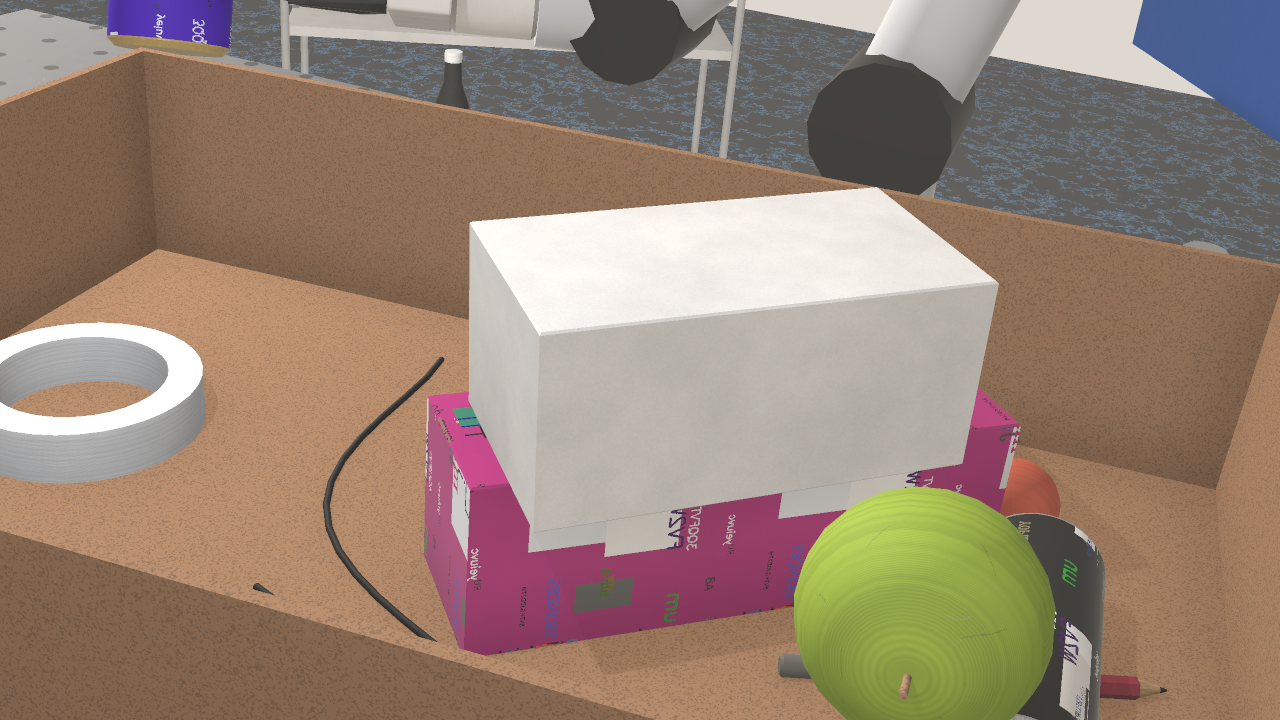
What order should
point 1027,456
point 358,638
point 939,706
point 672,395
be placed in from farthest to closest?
point 1027,456 > point 672,395 > point 939,706 > point 358,638

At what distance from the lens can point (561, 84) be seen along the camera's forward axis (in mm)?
4135

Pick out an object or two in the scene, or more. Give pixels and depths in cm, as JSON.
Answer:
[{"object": "box", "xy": [719, 351], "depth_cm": 47.0}]

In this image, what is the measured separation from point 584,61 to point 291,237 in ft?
0.774

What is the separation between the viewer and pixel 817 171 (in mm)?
3663

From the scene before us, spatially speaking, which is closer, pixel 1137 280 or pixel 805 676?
pixel 805 676

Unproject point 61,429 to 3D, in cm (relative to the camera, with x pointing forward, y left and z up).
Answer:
(60.6, 24.5, -2.9)

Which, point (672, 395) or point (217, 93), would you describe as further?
point (217, 93)

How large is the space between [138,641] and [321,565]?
0.190m

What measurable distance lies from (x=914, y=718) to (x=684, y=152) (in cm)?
36.0

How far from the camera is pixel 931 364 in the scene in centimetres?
50.5

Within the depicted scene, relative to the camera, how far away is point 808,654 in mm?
437

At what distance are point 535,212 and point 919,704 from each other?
39.7 cm

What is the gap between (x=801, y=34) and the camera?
4892 mm

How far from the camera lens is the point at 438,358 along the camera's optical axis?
0.743 metres

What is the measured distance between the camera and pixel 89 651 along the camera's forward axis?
39.5 centimetres

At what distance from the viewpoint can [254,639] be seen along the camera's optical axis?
37.3 cm

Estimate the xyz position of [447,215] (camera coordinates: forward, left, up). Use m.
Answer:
(0.762, 0.102, 0.077)
